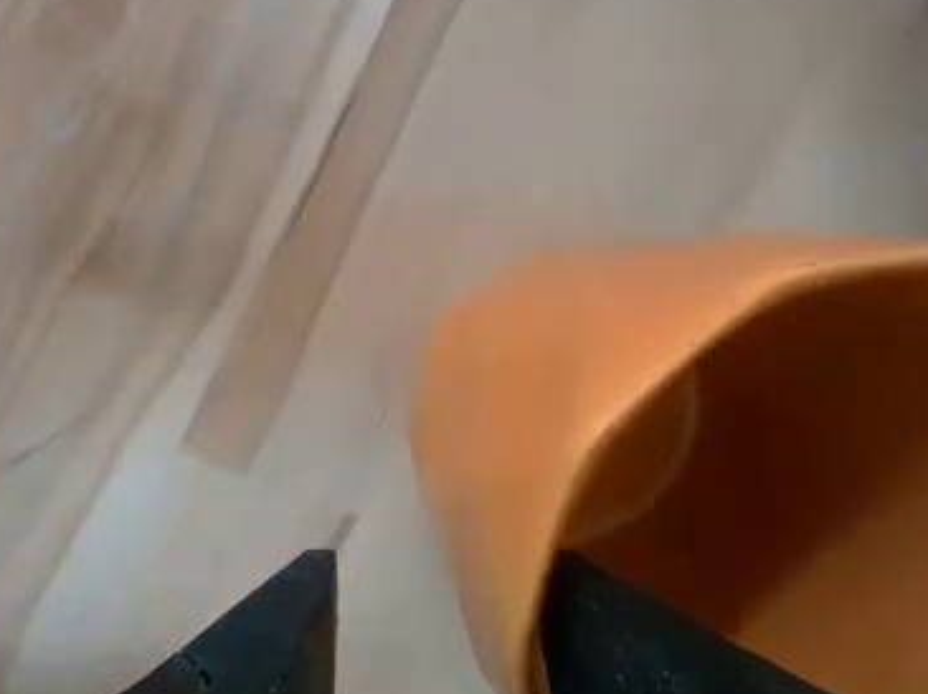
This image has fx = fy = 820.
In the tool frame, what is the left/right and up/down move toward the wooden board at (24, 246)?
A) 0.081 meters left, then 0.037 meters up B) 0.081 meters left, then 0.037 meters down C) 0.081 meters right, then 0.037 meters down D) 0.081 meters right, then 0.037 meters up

A

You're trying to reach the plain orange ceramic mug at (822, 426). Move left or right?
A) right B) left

A

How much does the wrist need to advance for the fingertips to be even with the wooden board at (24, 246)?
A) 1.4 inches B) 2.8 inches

B

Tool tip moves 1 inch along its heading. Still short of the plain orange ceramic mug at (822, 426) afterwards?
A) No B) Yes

B

